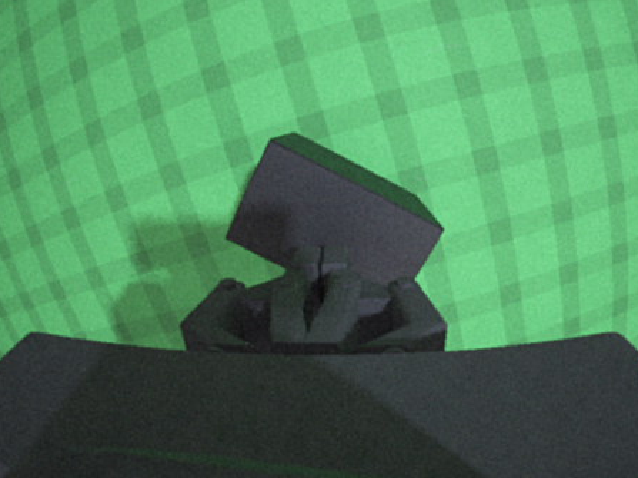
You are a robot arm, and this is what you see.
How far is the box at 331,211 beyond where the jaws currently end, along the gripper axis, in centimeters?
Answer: 1.4 cm
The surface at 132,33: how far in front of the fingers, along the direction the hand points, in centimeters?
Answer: 8.3 cm
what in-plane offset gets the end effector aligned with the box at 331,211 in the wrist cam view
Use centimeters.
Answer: 0.2 cm to the right and 1.8 cm up
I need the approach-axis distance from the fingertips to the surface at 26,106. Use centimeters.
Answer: 8.1 cm
